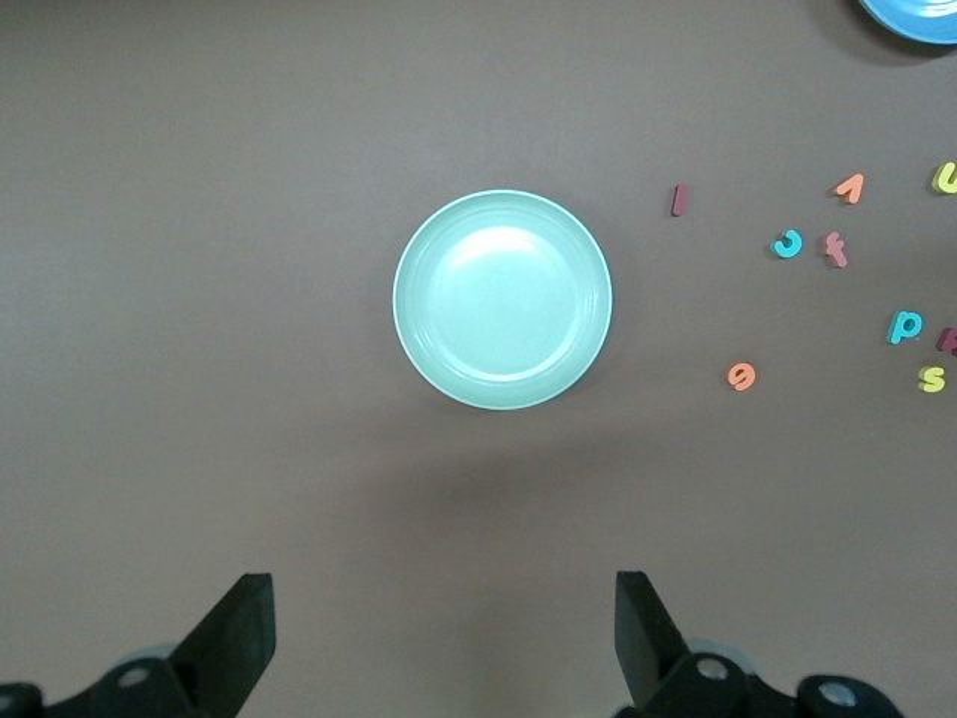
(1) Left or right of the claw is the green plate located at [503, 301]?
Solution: right
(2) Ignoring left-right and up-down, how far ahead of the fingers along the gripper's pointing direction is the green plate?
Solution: 38.4 cm
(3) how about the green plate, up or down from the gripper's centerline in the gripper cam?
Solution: up
